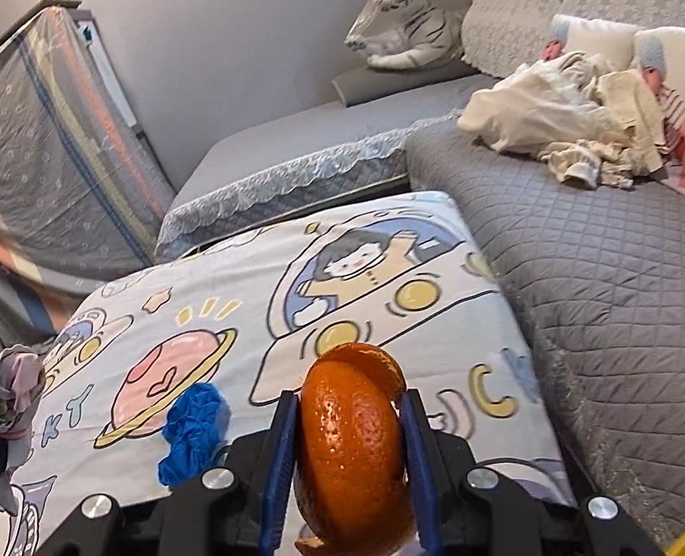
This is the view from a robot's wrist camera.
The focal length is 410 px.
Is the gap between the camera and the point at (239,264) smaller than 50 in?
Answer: Yes.
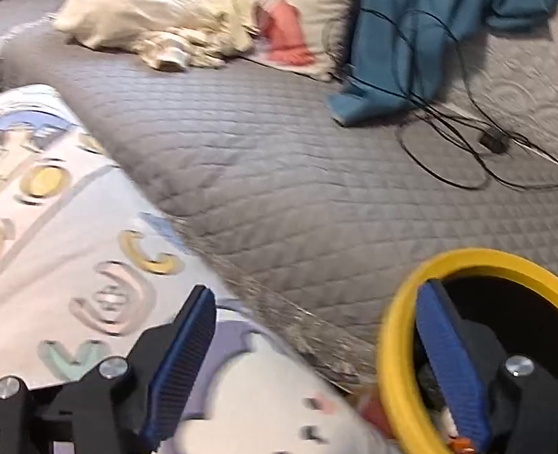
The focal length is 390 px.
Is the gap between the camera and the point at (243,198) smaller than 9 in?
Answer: No.
